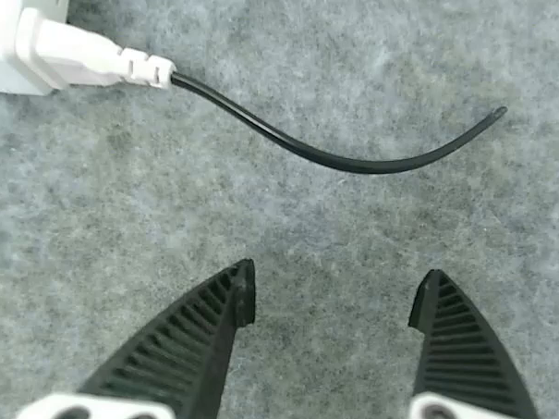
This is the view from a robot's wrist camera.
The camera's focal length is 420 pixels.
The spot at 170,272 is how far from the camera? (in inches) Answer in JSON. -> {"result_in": 5.0}
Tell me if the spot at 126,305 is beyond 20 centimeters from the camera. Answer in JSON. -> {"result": false}
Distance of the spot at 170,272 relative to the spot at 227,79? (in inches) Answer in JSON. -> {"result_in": 2.5}
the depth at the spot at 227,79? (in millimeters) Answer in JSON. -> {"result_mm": 137}
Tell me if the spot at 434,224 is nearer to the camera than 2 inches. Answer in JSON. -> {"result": false}
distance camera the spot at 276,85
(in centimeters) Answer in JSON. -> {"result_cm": 13.8}
